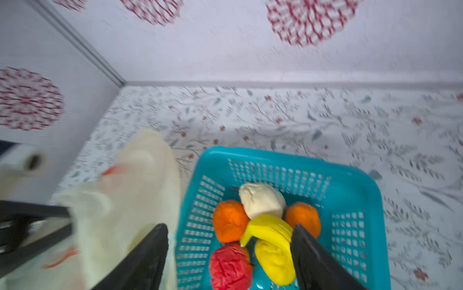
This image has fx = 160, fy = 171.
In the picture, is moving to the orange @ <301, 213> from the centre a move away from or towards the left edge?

away from

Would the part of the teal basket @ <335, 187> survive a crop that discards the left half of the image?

yes

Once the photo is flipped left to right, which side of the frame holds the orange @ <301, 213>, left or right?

left

